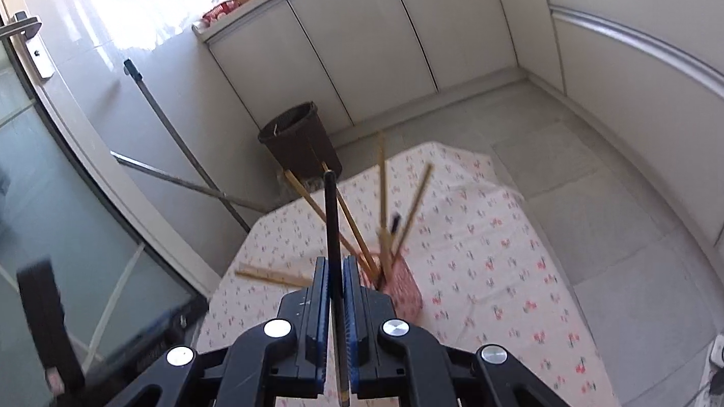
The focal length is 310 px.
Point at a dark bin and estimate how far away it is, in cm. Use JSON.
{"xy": [295, 137], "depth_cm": 111.4}
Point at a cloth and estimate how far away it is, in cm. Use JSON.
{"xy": [490, 285], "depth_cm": 36.5}
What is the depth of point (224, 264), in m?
0.903
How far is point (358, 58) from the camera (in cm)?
120.2
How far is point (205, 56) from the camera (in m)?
1.152
